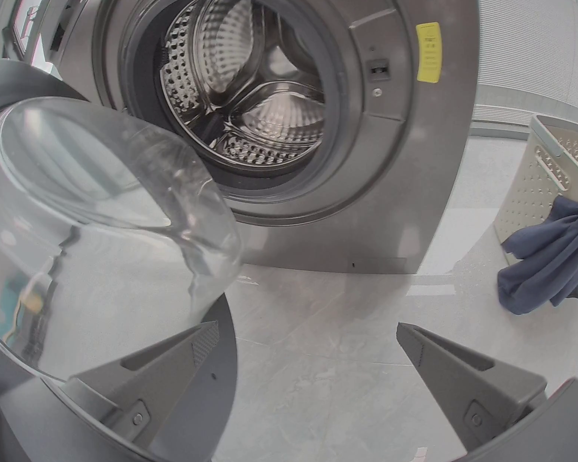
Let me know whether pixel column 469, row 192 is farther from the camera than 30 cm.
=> Yes
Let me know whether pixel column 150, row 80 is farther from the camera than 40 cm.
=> No
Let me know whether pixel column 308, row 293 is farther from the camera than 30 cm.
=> Yes
